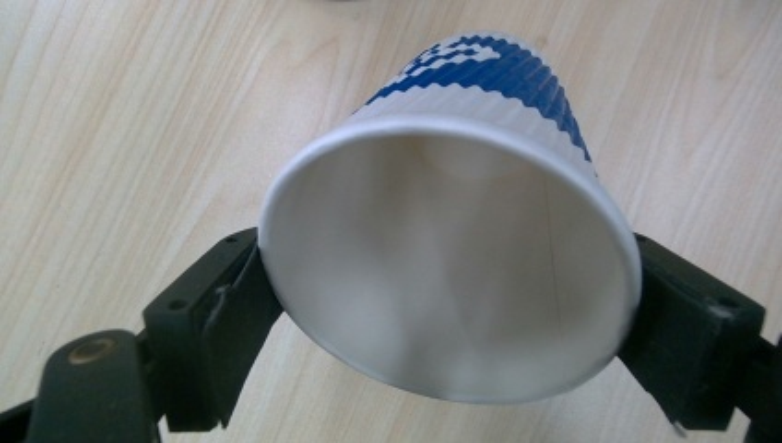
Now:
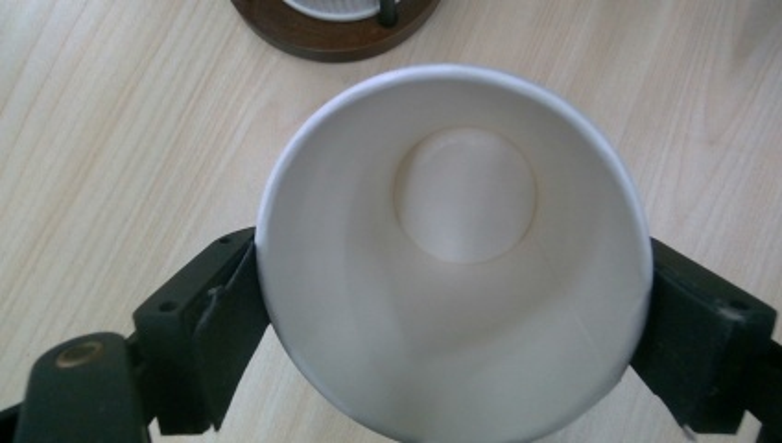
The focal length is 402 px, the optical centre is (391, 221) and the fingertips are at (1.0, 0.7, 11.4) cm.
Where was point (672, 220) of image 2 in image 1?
[679, 155]
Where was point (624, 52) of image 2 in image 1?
out of view
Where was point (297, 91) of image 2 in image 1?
[308, 29]
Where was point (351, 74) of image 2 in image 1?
[361, 13]
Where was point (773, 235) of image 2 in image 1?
[778, 168]
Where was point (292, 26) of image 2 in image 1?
out of view
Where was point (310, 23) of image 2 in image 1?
out of view
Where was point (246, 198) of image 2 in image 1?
[260, 136]
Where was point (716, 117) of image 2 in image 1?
[727, 51]
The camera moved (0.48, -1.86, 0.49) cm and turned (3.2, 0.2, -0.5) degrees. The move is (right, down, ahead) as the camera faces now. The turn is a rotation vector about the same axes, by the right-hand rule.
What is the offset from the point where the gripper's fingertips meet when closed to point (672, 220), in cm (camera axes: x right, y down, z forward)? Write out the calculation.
In image 1: (679, 155)
Lens distortion: small
Without the rotation = (679, 155) rotated by (-3.2, -0.2, 0.5) degrees = (675, 180)
Disparity in y = 180 − 220 = -40 px
Pixels from centre = 180 − 221 = -41 px
Depth = (focal length × move down − pixels from centre × move ahead) ÷ disparity = (402 × (-1.86) − (-41) × 0.49) ÷ (-40) = (-747.72 − (-20.09)) ÷ (-40) = -727.63 ÷ (-40) = 18.2 cm
Right of the camera ≈ 12.9 cm
Down from the camera ≈ -0.1 cm
Offset = (right, down, depth) − fingertips = (12.9, -0.1, 18.2) − (1.0, 0.7, 11.4) = (11.9, -0.8, 6.8) cm
Is that point where the fingertips would close? no
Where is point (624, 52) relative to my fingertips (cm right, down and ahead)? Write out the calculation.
In image 1: out of view, so can't triangulate
Depth ≈ 18.4 cm
Right of the camera = (x − centre x) × depth ÷ focal length = (624 − 391) × 18.4 ÷ 402 = 10.7 cm
Down from the camera = (y − centre y) × depth ÷ focal length = (52 − 221) × 18.4 ÷ 402 = -7.7 cm
Offset = (right, down, depth) − fingertips = (10.7, -7.7, 18.4) − (1.0, 0.7, 11.4) = (9.7, -8.4, 7.0) cm
Is that point where the fingertips would close? no
